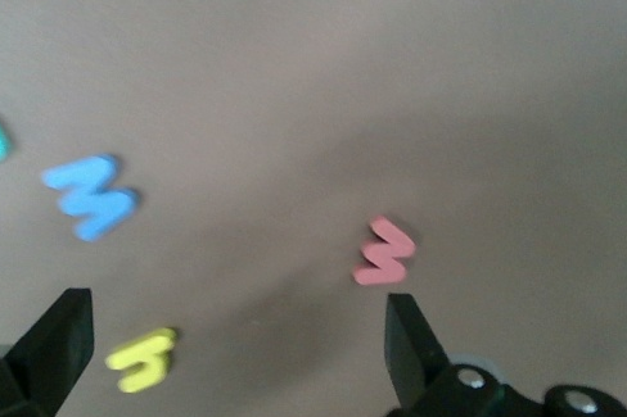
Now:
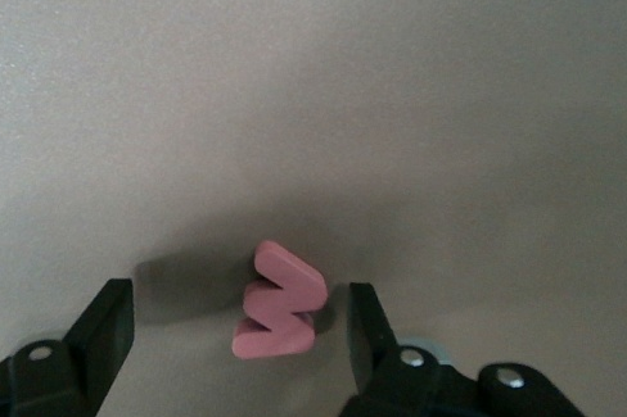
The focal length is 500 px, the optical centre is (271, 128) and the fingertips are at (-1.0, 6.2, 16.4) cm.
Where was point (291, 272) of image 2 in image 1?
[393, 232]
